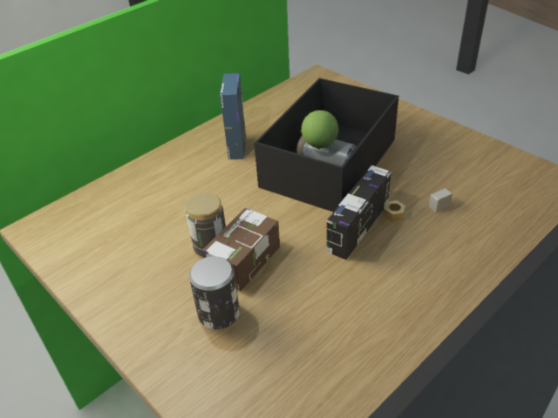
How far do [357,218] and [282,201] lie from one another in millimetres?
216

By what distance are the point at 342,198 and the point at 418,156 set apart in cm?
27.1

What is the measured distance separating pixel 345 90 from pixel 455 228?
0.429 metres

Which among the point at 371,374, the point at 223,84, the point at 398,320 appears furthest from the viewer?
the point at 223,84

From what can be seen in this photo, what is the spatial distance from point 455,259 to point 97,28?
36.02 inches

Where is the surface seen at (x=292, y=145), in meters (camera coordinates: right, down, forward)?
(0.032, -0.148, 1.344)

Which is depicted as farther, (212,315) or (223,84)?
(223,84)

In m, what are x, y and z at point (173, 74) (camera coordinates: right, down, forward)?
(-0.274, -0.352, 1.492)

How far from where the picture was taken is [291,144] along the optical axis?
1.338 meters

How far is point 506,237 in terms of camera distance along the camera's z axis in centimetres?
111.2

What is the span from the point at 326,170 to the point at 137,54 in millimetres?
590

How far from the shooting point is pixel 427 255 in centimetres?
108.5

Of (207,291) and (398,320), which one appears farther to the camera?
(398,320)

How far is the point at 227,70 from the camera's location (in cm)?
161.7

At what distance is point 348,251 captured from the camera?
3.535ft

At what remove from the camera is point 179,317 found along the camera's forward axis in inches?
39.40

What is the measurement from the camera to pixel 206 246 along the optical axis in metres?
1.031

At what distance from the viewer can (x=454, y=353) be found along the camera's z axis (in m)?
0.626

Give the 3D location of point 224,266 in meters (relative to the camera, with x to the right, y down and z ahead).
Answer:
(-0.089, 0.095, 0.936)

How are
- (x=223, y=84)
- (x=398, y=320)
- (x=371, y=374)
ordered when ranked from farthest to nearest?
(x=223, y=84) → (x=398, y=320) → (x=371, y=374)

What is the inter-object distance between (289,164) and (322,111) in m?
0.141

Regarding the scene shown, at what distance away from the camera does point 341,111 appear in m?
1.395
